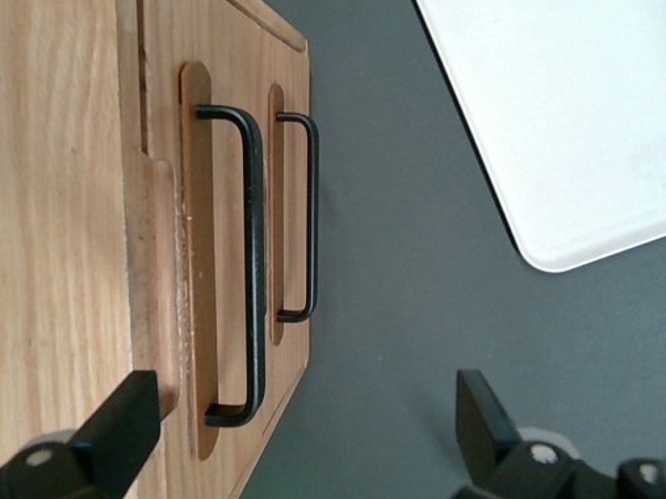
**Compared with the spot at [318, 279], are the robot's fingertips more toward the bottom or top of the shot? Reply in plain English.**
The robot's fingertips are nearer the bottom of the shot than the spot at [318, 279].

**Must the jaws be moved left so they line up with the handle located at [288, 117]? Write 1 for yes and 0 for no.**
1

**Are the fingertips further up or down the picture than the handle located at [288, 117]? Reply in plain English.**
The fingertips are further down in the picture.

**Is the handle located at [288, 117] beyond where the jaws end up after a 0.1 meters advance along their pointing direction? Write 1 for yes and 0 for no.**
1

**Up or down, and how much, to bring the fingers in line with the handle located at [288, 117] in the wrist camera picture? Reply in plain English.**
Approximately 0.091 meters up.

